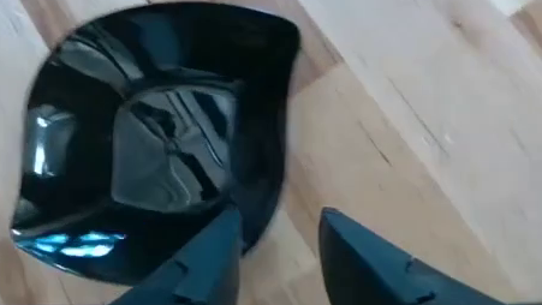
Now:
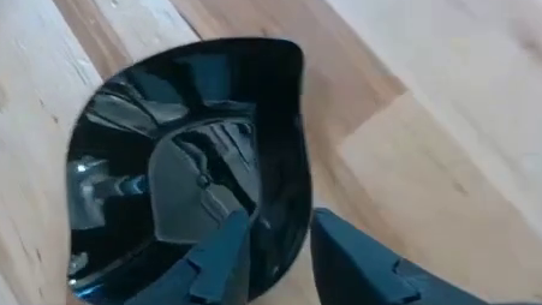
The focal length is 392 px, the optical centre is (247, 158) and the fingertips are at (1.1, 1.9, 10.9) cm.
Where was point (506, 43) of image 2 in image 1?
[437, 22]
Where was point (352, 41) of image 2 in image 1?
[296, 10]
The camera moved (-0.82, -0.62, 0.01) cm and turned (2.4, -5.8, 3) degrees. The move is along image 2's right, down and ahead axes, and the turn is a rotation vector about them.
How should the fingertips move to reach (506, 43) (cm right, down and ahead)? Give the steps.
Match in image 1: (437, 22)
Lens distortion: small
Corrected for the turn = (437, 22) rotated by (-2.4, 5.8, -3) degrees = (478, 22)
Parallax in x = 478 - 506 = -28 px
Pixels from centre = 478 - 247 = 231 px
Depth = (focal length * move right - pixels from centre * move ahead) / parallax = (392 * (-0.82) - 231 * 0.01) / (-28) = (-321.44 - 2.31) / (-28) = -323.75 / (-28) = 11.6 cm
Right of the camera = (x - centre x) * depth / focal length = (506 - 247) * 11.6 / 392 = 7.7 cm
Down from the camera = (y - centre y) * depth / focal length = (43 - 158) * 11.6 / 392 = -3.4 cm
Offset = (right, down, depth) - fingertips = (7.7, -3.4, 11.6) - (1.1, 1.9, 10.9) = (6.6, -5.3, 0.7) cm
Between the fingers? no
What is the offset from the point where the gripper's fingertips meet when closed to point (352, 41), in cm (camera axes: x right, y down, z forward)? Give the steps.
Match in image 1: (296, 10)
Lens distortion: small
Corrected for the turn = (296, 10) rotated by (-2.4, 5.8, -3) degrees = (328, 23)
Parallax in x = 328 - 352 = -24 px
Pixels from centre = 328 - 247 = 81 px
Depth = (focal length * move right - pixels from centre * move ahead) / parallax = (392 * (-0.82) - 81 * 0.01) / (-24) = (-321.44 - 0.81) / (-24) = -322.25 / (-24) = 13.4 cm
Right of the camera = (x - centre x) * depth / focal length = (352 - 247) * 13.4 / 392 = 3.6 cm
Down from the camera = (y - centre y) * depth / focal length = (41 - 158) * 13.4 / 392 = -4.0 cm
Offset = (right, down, depth) - fingertips = (3.6, -4.0, 13.4) - (1.1, 1.9, 10.9) = (2.5, -5.9, 2.5) cm
Between the fingers? no
